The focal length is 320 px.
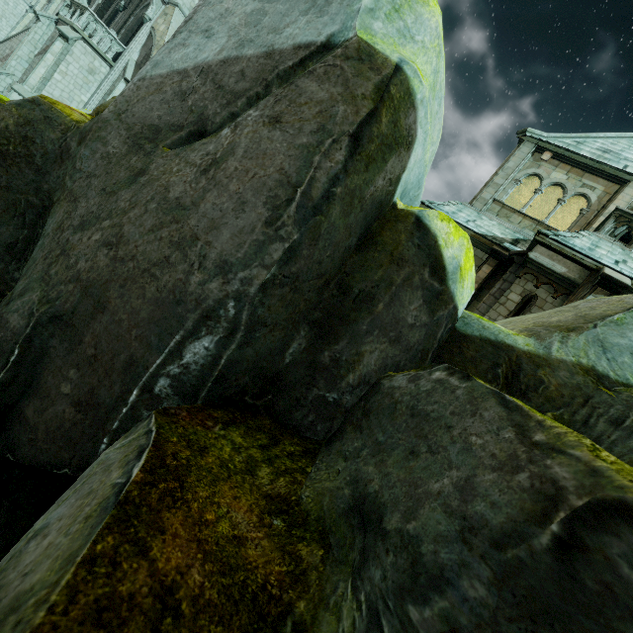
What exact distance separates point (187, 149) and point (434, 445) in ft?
7.07

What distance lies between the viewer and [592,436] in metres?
1.89

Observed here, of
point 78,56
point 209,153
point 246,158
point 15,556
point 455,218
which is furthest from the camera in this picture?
point 78,56

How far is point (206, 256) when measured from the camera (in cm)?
167

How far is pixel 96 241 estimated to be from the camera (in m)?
1.88

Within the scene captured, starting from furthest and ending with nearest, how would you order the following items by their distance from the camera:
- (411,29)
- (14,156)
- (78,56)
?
(78,56) > (14,156) > (411,29)

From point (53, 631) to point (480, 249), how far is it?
14804mm

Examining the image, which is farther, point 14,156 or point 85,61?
point 85,61

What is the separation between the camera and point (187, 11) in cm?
2262

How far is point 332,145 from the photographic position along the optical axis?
1736mm

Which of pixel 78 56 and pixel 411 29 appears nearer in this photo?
pixel 411 29

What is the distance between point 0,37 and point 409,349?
65543mm

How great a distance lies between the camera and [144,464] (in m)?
0.99

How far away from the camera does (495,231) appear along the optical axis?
1334cm

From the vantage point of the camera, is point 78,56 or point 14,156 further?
point 78,56

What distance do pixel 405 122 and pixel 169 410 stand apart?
7.29ft

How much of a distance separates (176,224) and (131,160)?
0.78 m

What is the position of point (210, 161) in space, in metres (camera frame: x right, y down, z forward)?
(-0.63, -0.92, 1.88)

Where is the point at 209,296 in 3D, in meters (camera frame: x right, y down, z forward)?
(-0.55, -0.10, 1.63)

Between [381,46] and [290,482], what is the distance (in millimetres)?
2521

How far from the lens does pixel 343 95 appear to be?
180cm

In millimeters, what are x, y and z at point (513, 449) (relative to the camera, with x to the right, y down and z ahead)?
(566, 382, 908)

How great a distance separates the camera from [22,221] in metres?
2.41
